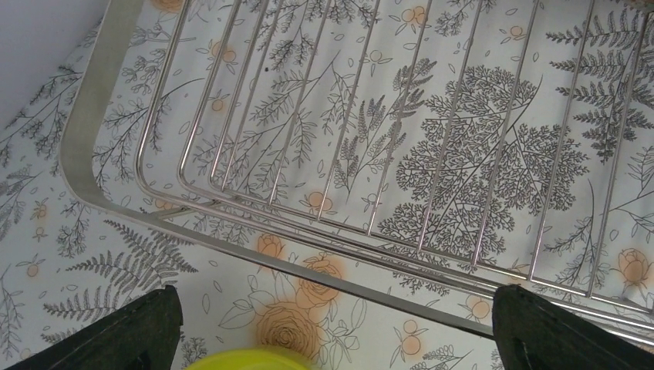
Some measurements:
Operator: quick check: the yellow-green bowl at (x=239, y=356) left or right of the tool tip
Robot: left
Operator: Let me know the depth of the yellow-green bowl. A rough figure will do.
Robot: 165 mm
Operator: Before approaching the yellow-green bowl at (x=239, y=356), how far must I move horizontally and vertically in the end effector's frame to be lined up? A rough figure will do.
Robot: 47 mm left and 76 mm down
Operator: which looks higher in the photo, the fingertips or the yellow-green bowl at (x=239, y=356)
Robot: the fingertips
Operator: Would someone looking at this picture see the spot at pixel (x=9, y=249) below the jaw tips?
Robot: no
